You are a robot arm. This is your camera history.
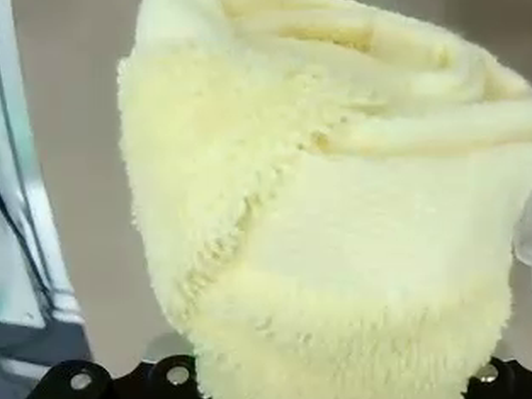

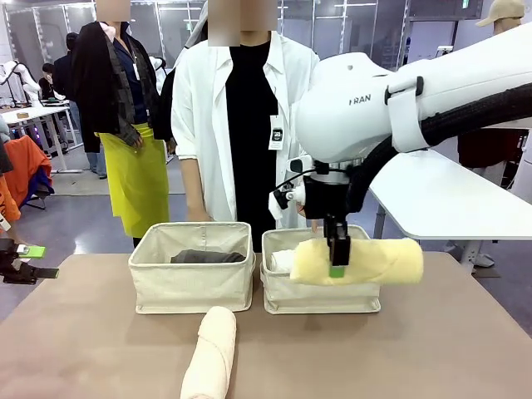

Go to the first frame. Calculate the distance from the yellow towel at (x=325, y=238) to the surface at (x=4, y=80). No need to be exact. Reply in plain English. Roughly 51 centimetres in a straight line.
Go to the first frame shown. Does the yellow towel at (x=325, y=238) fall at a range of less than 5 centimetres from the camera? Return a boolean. false
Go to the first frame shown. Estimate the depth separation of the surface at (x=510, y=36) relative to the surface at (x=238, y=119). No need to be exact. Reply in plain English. Around 22 centimetres, I think.
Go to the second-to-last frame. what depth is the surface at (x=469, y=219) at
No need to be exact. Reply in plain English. Estimated at 9 centimetres.
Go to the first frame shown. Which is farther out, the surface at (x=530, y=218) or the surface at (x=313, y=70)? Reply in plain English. The surface at (x=530, y=218) is further.
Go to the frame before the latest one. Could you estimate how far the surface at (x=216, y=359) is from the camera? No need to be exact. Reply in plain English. 10 centimetres, roughly.
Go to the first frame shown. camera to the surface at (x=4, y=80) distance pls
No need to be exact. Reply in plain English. Its depth is about 52 centimetres.
